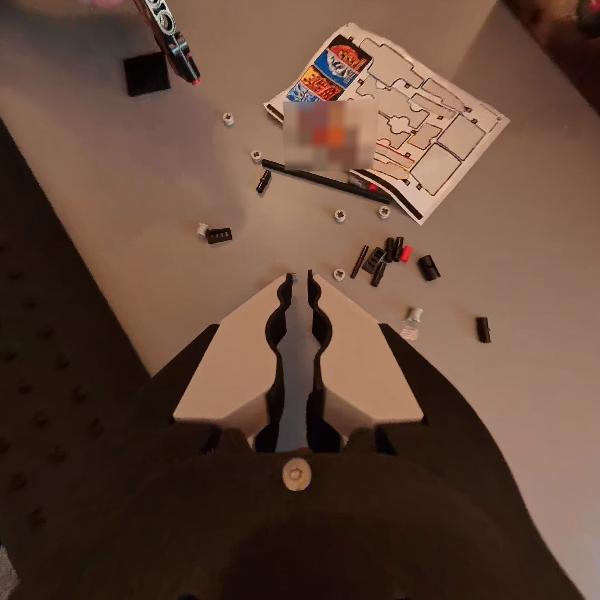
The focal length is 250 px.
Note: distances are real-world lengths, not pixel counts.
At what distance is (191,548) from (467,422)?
0.064m

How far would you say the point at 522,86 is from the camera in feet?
0.612

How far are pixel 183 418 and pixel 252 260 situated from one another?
12.2 cm

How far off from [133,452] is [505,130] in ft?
0.893

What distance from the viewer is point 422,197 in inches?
6.80

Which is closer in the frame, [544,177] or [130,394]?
[130,394]

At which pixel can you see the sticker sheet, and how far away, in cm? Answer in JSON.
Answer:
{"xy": [438, 130], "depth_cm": 18.1}

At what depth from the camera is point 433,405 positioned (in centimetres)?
6.7

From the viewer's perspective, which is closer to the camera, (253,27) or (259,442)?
(259,442)

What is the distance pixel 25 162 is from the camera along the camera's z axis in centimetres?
18.7

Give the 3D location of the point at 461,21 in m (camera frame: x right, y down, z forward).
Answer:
(0.126, -0.218, 0.197)

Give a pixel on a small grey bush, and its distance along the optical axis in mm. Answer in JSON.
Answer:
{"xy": [338, 274], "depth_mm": 168}

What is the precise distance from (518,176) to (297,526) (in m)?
0.237

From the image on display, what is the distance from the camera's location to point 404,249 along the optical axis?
0.543 ft

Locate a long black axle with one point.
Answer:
[324, 182]

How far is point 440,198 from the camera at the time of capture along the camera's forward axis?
17.4cm

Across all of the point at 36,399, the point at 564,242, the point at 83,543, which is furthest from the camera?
the point at 564,242

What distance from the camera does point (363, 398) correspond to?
0.224 feet

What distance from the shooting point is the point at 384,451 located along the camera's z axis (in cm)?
6.1

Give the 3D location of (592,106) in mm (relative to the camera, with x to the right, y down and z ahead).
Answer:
(210, -139, 181)
